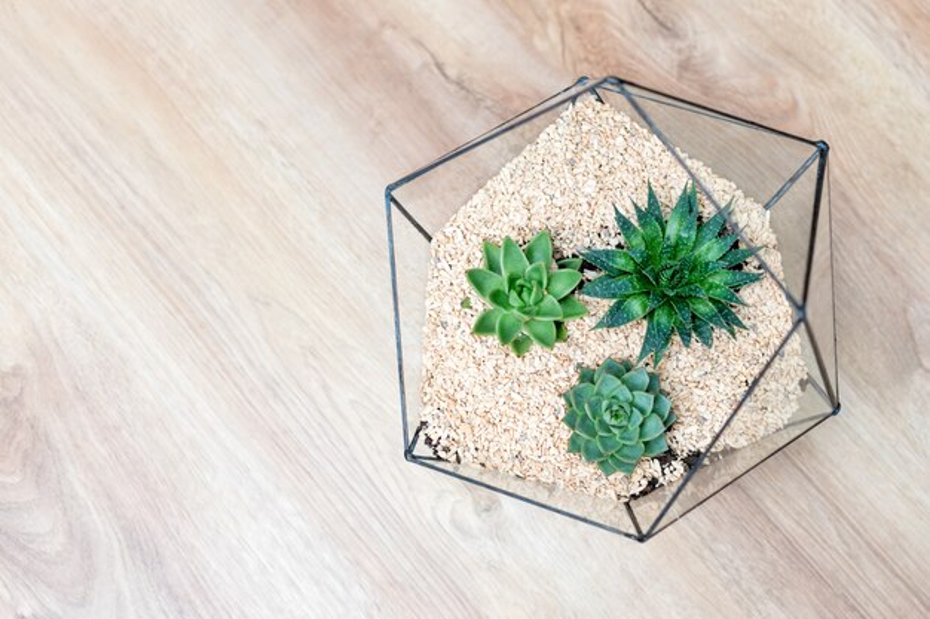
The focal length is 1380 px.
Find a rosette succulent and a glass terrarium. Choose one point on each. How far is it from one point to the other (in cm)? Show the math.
Rosette succulent: pixel (672, 275), depth ~ 58.0 cm
Glass terrarium: pixel (693, 149), depth ~ 60.0 cm
Offset in the image plane ~ 5.7 cm
Depth offset = 60.0 - 58.0 = 2.0 cm
Straight-line distance = sqrt(offset in the image plane**2 + depth offset**2) = sqrt(5.7**2 + 2.0**2) = 6.0 cm
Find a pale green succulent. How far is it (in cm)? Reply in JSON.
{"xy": [526, 294], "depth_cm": 58.4}
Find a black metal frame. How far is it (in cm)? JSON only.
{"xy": [768, 205], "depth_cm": 59.4}
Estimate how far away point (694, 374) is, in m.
0.600
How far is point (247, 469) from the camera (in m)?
0.648
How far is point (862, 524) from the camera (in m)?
0.623
